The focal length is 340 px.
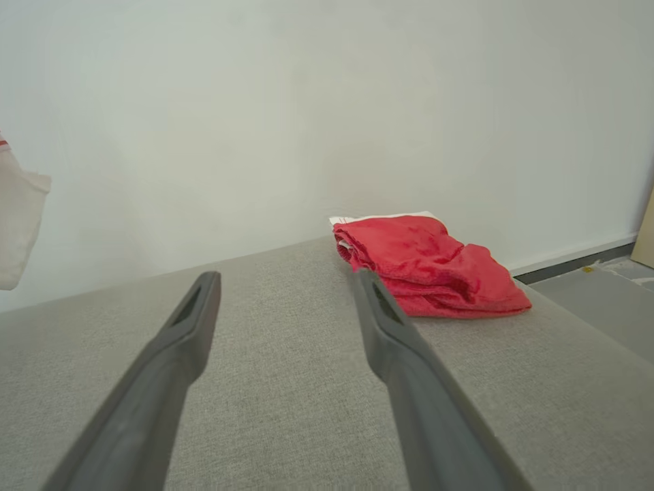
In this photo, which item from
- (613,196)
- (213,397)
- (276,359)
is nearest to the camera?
(213,397)

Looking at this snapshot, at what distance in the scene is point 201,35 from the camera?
48.7 centimetres

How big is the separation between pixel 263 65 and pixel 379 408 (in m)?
0.520

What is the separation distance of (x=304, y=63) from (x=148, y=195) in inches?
13.60

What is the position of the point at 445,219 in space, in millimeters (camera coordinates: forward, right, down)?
(752, 256, -55)

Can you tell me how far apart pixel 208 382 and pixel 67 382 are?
0.127 meters

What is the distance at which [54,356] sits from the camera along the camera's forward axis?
0.945 ft

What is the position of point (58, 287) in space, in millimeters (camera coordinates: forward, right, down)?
(554, -484, 76)

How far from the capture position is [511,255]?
0.858 m

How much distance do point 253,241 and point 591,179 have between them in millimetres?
815

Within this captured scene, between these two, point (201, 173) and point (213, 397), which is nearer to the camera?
point (213, 397)

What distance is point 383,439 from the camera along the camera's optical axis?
21.0cm

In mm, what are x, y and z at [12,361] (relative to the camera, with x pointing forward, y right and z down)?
(285, -300, 112)

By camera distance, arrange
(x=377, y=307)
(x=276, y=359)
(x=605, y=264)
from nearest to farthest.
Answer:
(x=377, y=307) < (x=276, y=359) < (x=605, y=264)

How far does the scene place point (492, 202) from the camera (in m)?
0.772

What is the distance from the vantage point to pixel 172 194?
1.829ft

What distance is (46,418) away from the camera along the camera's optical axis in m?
0.226

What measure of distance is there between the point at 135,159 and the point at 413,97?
501mm

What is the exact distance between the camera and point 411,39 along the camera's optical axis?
58.7 centimetres

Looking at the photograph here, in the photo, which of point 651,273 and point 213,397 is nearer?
point 213,397

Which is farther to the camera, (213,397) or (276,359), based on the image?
(276,359)

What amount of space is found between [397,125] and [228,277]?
1.421 ft

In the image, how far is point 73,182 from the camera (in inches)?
19.74
